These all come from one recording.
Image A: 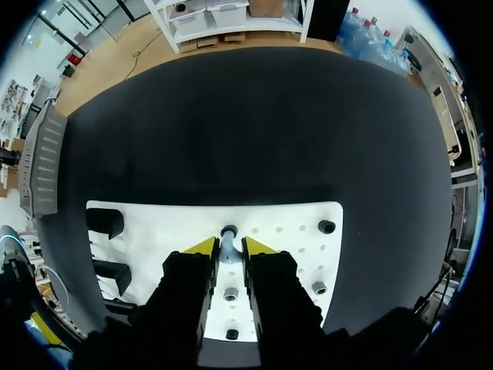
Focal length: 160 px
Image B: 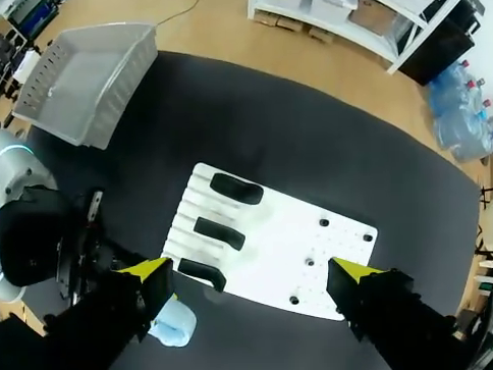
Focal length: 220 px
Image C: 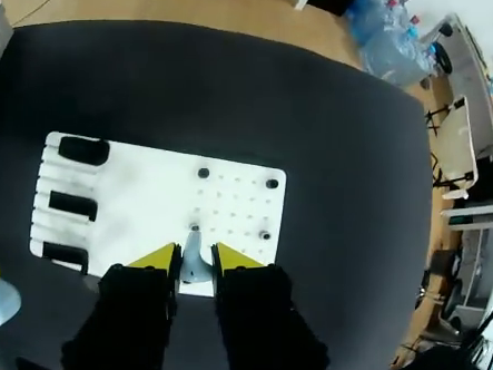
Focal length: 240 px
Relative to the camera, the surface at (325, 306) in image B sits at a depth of 268 mm.
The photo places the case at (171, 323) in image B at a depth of 109 mm.
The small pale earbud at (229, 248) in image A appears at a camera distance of 96 mm.
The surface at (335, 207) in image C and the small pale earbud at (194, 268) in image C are 255 mm apart.
